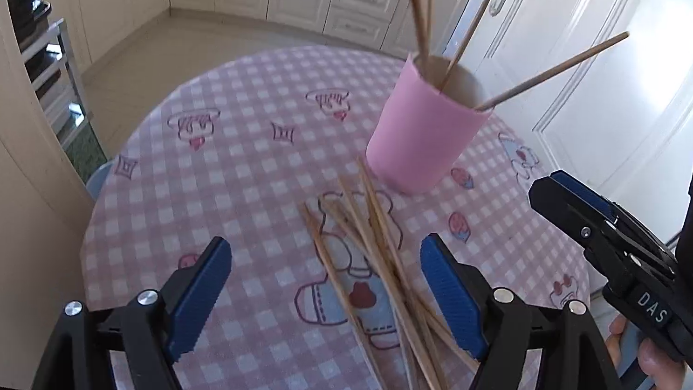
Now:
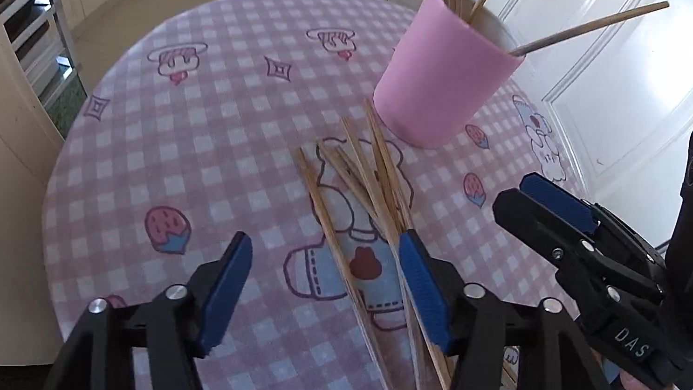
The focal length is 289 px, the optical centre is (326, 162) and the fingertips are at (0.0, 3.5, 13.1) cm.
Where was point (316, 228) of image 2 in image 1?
[320, 268]
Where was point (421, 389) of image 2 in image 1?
out of view
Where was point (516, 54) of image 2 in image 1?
[483, 109]
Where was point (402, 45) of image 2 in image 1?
[387, 108]
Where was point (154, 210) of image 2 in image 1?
[185, 257]
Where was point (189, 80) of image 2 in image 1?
[207, 145]
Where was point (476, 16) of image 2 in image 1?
[451, 75]
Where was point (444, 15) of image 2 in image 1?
[418, 84]
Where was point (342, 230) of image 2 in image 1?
[342, 269]
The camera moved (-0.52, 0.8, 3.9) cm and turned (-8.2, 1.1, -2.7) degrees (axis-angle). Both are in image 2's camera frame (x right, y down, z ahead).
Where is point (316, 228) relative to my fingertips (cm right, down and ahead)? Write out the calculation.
Match in image 1: (320, 268)
Lens distortion: small
Corrected for the turn = (320, 268) rotated by (8.2, -1.1, 2.7) degrees = (311, 223)
Disparity in x = 311 - 316 = -5 px, too small to triangulate
Depth by eye ≈ 16.8 cm
Right of the camera = (x - centre x) · depth / focal length = (316 - 326) · 16.8 / 289 = -0.6 cm
Down from the camera = (y - centre y) · depth / focal length = (228 - 162) · 16.8 / 289 = 3.8 cm
From the fingertips = (right, down, depth) - fingertips = (-0.6, 3.8, 16.8) - (0.0, 3.5, 13.1) = (-0.6, 0.3, 3.7) cm
Between the fingers? no
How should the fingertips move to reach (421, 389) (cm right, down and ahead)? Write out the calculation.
Match in image 1: out of view, so can't triangulate
Depth by eye ≈ 12.5 cm
Right of the camera ≈ 5.7 cm
Down from the camera ≈ 13.6 cm
From the fingertips = (right, down, depth) - fingertips = (5.7, 13.6, 12.5) - (0.0, 3.5, 13.1) = (5.7, 10.1, -0.6) cm
Between the fingers? no
